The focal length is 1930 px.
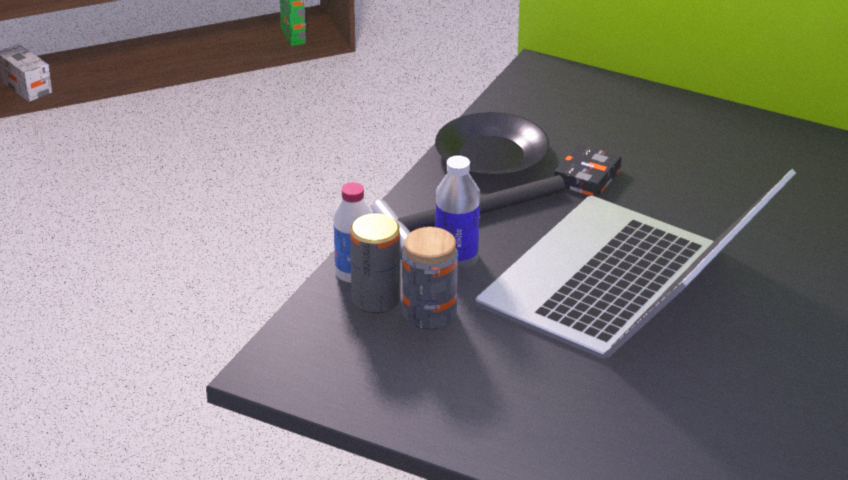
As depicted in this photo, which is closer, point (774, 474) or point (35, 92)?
point (774, 474)

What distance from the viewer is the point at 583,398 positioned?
8.015ft

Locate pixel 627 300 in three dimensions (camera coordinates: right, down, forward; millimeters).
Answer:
(273, 81, 2590)

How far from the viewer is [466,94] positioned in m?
4.57

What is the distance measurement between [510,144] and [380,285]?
459 millimetres

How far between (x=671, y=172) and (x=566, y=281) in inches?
13.21

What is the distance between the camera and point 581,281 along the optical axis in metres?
2.62

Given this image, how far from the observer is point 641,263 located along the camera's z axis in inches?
104.58

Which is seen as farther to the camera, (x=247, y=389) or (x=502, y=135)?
(x=502, y=135)

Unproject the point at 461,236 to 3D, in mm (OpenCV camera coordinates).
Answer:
(51, -5, 2632)

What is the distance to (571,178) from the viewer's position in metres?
2.81

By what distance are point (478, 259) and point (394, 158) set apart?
1680mm

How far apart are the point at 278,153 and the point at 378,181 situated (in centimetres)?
25.5

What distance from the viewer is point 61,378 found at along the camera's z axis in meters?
3.71

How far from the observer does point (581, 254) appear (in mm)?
2675

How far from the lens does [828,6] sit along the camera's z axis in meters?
2.87

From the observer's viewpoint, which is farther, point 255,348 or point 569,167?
point 569,167
